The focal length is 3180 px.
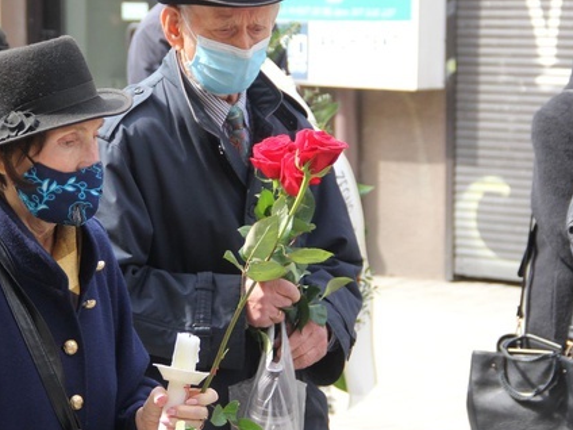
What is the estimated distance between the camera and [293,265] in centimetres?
665

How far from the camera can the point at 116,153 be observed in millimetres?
7178

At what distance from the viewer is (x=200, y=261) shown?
288 inches

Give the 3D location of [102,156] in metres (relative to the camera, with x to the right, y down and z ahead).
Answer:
(-0.42, -0.13, 7.19)

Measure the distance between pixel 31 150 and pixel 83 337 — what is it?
35cm

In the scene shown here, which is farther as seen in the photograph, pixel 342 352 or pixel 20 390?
pixel 342 352

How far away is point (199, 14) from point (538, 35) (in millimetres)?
10163

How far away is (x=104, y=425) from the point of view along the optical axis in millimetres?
5867

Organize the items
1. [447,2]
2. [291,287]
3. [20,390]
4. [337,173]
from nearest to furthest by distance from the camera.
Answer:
[20,390] → [291,287] → [337,173] → [447,2]

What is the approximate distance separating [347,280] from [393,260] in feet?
37.9

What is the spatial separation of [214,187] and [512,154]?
10565mm

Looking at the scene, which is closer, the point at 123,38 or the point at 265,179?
the point at 265,179

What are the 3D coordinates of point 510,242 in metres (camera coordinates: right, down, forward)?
(1.25, 0.16, 17.87)

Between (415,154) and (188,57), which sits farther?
(415,154)

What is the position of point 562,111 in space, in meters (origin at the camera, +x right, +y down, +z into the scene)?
(0.83, -0.31, 9.59)

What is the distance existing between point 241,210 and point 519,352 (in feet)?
5.90

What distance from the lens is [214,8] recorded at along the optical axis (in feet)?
24.2

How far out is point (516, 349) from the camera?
9.03 meters

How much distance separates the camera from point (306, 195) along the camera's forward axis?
21.3 feet

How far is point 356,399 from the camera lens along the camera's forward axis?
915cm

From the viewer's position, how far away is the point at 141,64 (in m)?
10.6

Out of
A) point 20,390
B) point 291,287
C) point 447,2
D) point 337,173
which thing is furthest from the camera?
point 447,2

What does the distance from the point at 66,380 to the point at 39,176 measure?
0.37 m
